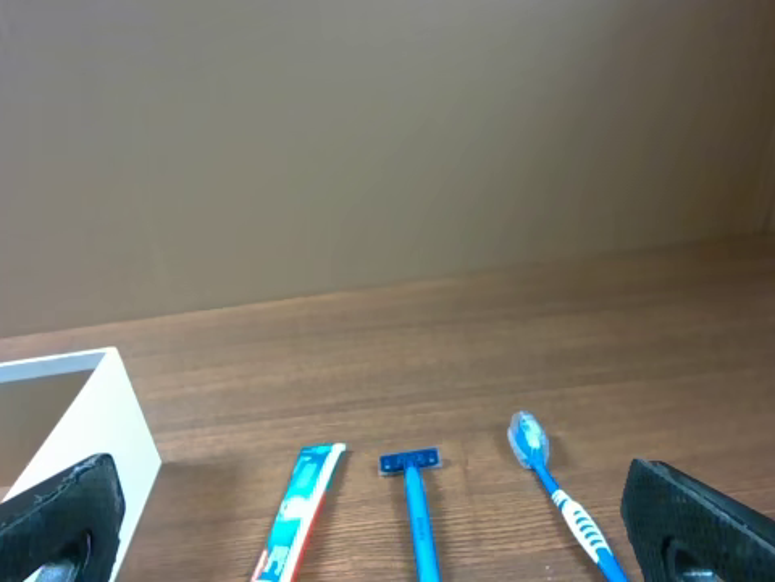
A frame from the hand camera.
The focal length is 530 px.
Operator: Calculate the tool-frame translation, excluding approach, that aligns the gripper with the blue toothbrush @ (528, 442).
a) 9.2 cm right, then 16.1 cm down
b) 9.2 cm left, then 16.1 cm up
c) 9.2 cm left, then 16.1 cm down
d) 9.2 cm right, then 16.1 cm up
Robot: a
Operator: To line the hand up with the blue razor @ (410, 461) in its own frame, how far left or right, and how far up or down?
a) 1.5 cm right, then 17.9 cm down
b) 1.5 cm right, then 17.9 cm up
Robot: a
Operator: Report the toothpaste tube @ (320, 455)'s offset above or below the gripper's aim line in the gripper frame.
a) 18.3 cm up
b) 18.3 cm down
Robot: b
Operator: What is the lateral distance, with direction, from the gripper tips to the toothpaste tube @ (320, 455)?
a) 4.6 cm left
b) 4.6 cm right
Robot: a
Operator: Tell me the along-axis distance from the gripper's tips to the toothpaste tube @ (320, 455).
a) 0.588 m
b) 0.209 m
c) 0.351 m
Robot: b
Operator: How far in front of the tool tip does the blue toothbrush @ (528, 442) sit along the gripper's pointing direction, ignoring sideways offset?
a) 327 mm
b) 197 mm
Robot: b
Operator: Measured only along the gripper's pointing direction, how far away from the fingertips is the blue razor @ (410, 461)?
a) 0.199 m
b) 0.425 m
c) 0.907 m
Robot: a
